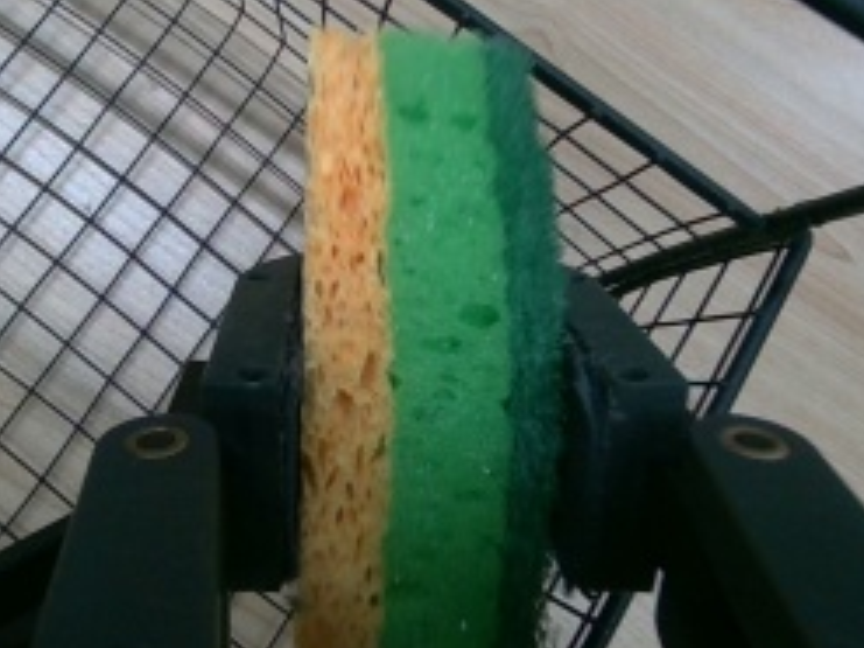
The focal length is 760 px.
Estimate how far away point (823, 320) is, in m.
0.199
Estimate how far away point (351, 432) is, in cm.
7.5
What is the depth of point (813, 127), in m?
0.210
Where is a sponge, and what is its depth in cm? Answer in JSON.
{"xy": [435, 285], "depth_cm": 7.7}
